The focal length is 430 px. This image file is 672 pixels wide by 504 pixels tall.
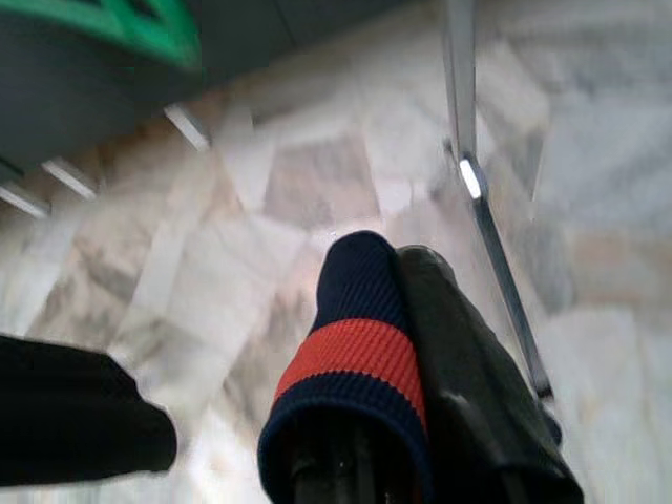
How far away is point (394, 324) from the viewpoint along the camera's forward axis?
0.208 ft

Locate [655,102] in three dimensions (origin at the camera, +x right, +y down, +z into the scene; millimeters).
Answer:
(609, -277, 814)

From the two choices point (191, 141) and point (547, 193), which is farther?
point (191, 141)

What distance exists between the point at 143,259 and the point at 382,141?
2.160 feet

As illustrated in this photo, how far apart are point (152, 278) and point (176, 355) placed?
22.3 cm

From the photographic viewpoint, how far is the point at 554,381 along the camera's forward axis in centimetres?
65.7

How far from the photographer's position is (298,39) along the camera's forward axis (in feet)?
2.85

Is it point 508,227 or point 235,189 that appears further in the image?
point 235,189

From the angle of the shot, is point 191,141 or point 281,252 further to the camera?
point 191,141

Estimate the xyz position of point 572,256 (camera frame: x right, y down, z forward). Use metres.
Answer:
(0.411, 0.015, 0.740)

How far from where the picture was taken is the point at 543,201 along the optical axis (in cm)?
80.0

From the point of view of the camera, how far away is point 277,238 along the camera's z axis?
954mm

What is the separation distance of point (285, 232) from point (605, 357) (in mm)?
639

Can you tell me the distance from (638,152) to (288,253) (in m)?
0.70

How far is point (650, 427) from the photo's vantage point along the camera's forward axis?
0.59 metres

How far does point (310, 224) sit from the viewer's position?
37.10 inches

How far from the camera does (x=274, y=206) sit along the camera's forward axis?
100.1 cm
